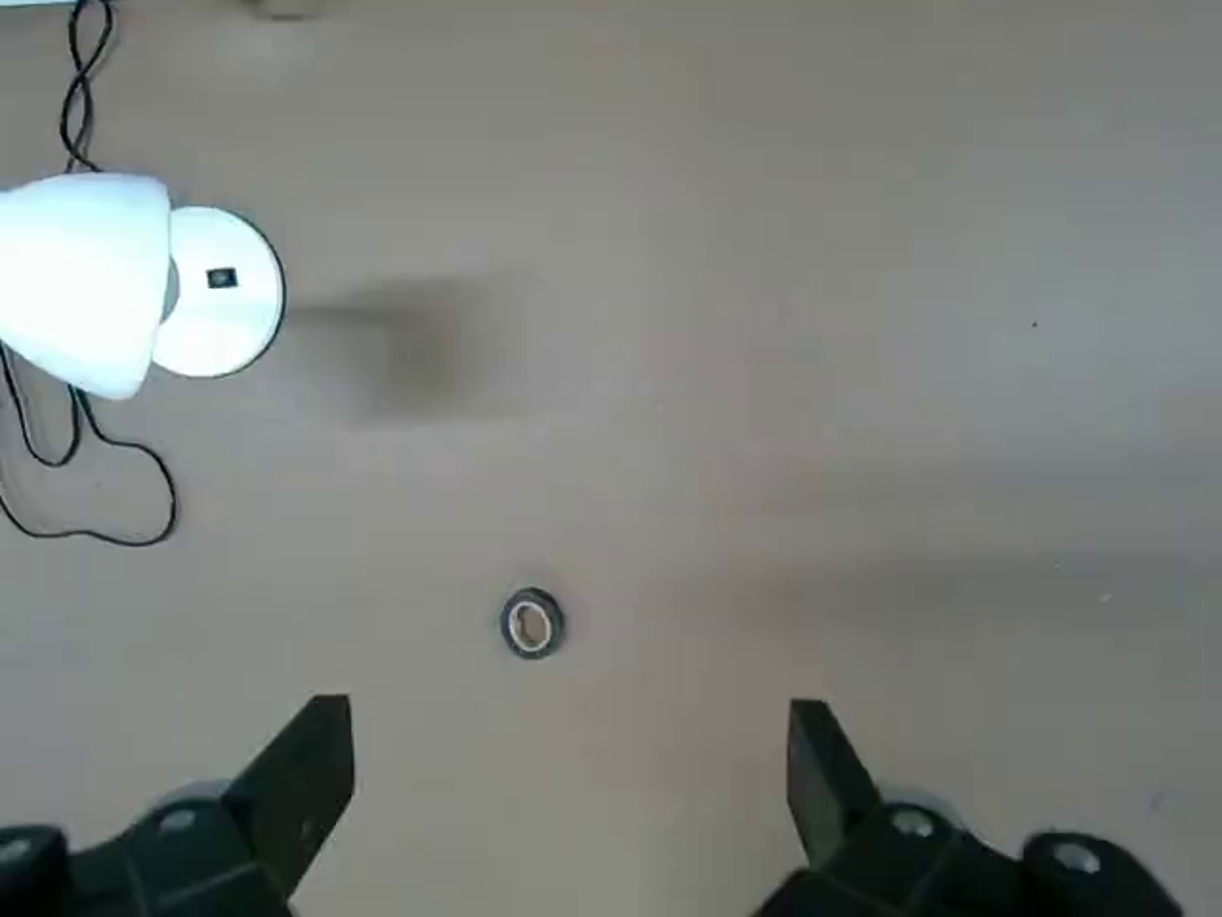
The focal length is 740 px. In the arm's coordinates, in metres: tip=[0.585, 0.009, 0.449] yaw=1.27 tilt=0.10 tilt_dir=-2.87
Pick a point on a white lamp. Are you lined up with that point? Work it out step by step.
White lamp: pixel (121, 281)
Spot straight below the gripper: (644, 510)
Gap right in the image ≈ -0.227 m
Gap up in the image ≈ 0.128 m
Image right, in the arm's axes = (cos(yaw), sin(yaw)) = (cos(1.27), sin(1.27)) = (0.296, 0.955)
Image up, in the arm's axes = (-sin(yaw), cos(yaw)) = (-0.955, 0.296)
Move = gap right × image right + gap up × image up = -0.227 × (0.296, 0.955) + 0.128 × (-0.955, 0.296) = (-0.189, -0.179) m
Goal = tip + move = (0.585, 0.009) + (-0.189, -0.179) = (0.396, -0.170) m
Distance to move = √((-0.189)² + (-0.179)²) = 0.260 m
Lined up (within 0.02 m)? 0.260 ≥ 0.02, so no
